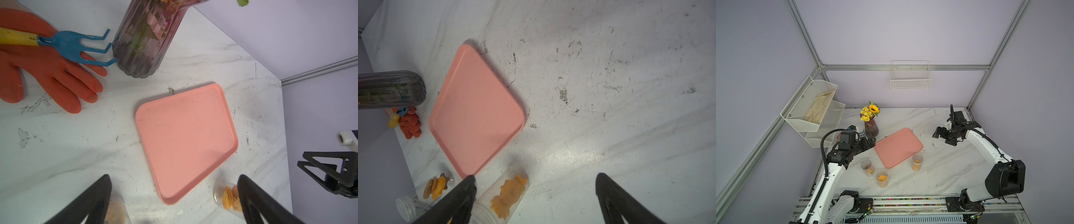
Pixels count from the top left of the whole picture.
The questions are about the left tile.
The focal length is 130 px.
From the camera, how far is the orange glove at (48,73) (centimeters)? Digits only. 20.0
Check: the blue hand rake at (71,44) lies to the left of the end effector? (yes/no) Yes.
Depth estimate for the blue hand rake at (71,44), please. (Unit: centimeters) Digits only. 22.5
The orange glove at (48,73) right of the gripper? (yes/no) No.
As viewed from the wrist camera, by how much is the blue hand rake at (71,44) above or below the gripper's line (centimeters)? 8.6 up
